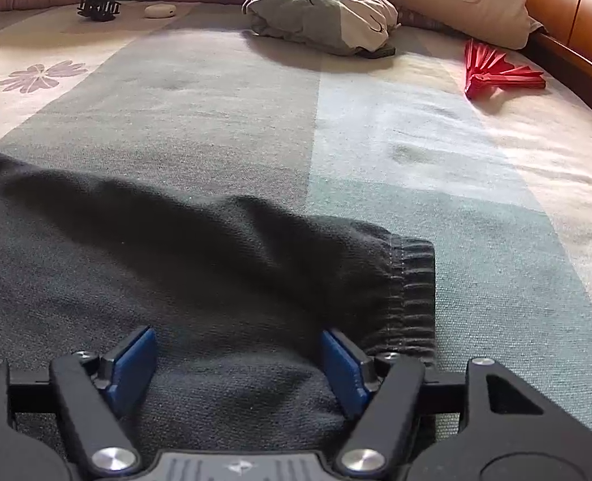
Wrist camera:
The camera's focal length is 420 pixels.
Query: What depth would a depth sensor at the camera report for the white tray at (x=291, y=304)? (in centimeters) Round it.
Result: I don't see any white tray in this image.
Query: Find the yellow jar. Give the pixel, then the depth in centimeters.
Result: I can't spot any yellow jar.
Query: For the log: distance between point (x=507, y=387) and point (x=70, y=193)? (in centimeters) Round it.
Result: Roughly 21 centimetres
